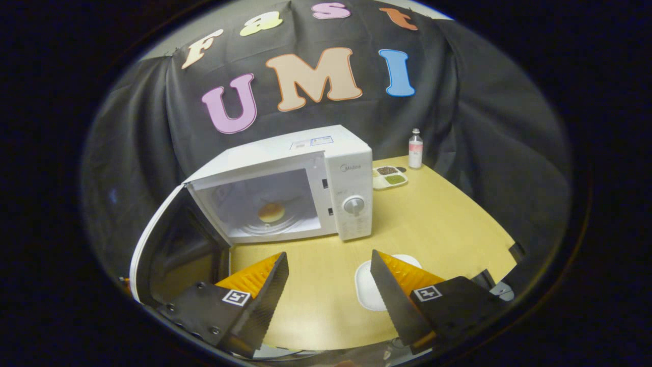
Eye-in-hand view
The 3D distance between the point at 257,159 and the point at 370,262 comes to 35.8 cm.
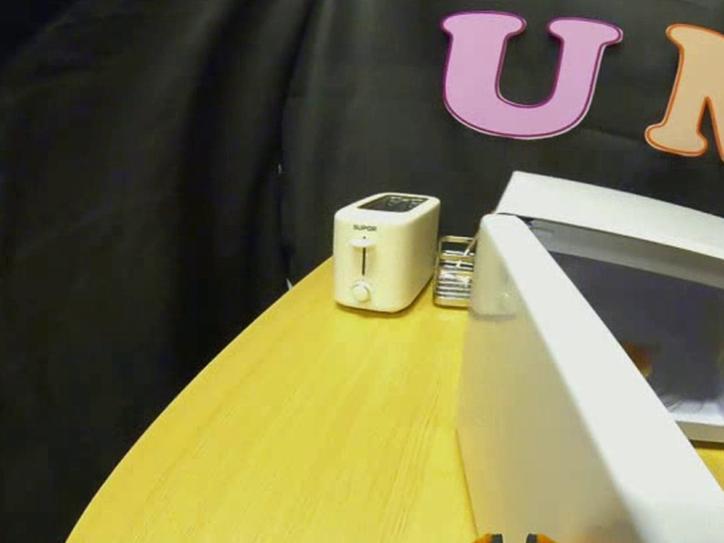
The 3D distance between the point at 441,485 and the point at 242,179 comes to 70.2 cm.
